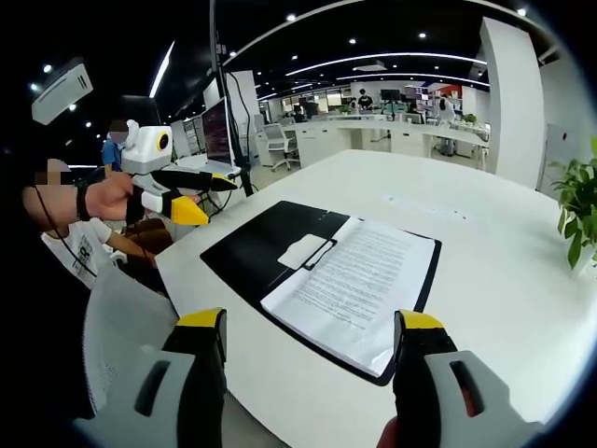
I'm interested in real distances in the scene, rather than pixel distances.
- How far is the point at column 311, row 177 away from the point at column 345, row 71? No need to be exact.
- 618 cm
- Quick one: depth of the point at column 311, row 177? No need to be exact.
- 79 cm
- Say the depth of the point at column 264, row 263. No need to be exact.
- 40 cm
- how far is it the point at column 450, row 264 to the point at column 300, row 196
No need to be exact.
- 49 cm
